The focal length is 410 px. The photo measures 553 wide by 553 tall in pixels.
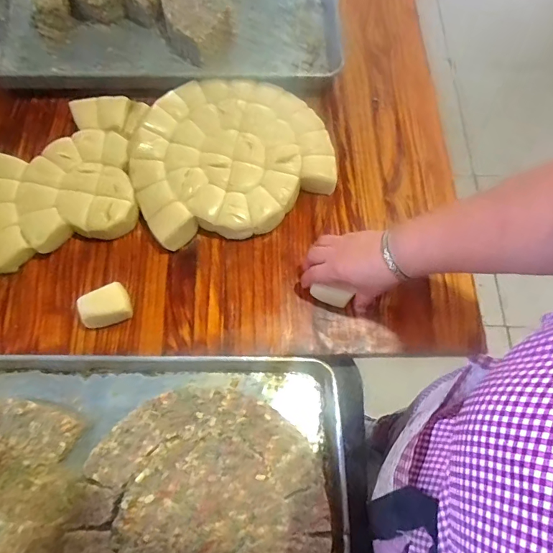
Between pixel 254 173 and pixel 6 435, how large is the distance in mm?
471

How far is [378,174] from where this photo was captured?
0.686 m

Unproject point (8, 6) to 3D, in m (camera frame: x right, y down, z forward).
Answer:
(-0.493, -0.497, 0.759)

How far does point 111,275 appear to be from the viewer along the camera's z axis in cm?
59.8

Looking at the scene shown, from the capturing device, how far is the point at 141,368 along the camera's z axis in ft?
1.875

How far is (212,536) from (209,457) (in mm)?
84

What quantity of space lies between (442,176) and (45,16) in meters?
0.756

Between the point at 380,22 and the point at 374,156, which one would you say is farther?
the point at 380,22

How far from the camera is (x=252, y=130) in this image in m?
0.644

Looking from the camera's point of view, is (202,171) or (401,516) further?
(202,171)

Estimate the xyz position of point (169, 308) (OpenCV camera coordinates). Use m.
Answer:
(-0.152, 0.045, 0.586)

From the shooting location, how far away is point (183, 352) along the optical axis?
0.557 meters

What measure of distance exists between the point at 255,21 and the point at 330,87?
212 mm

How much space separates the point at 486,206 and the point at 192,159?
41.2cm

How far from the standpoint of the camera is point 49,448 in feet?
1.642

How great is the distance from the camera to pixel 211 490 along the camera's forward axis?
492 millimetres

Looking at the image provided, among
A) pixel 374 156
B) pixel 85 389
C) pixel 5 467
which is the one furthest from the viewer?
pixel 374 156

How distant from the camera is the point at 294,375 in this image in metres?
0.592

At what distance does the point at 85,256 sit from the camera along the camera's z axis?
0.608m

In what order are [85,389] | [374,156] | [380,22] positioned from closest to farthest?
1. [85,389]
2. [374,156]
3. [380,22]

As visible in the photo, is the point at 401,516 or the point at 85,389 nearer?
the point at 401,516

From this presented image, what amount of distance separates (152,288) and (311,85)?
0.430 m

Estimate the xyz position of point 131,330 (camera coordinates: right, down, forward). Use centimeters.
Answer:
(-20.0, 7.5, 57.2)
